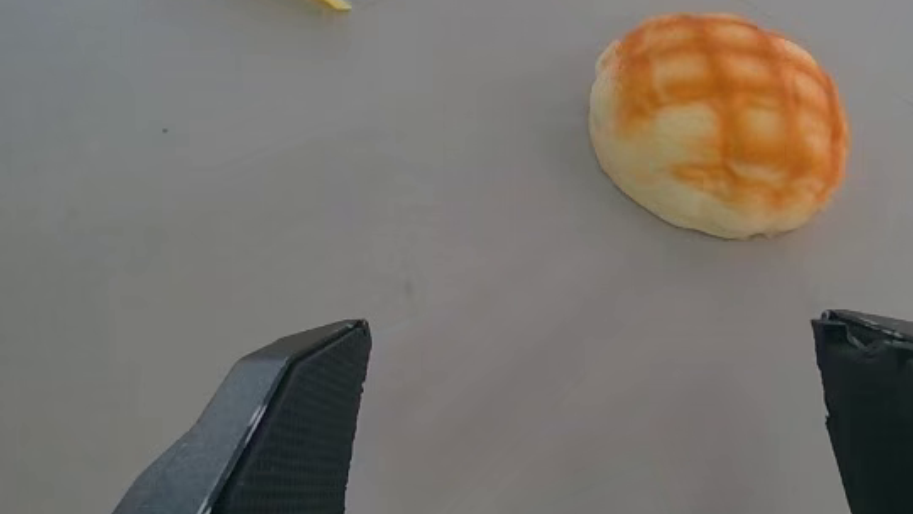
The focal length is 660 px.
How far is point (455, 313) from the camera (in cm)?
19.3
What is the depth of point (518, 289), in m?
0.202
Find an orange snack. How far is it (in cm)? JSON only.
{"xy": [717, 124], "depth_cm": 21.5}
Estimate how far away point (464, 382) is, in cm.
17.9
